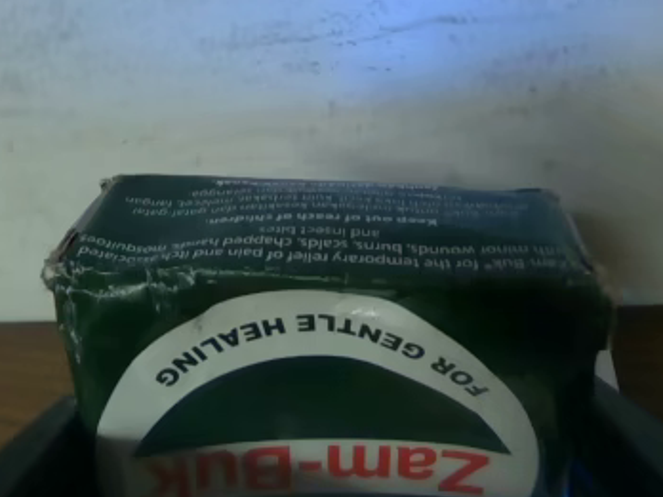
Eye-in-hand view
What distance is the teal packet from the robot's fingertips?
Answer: 35 millimeters.
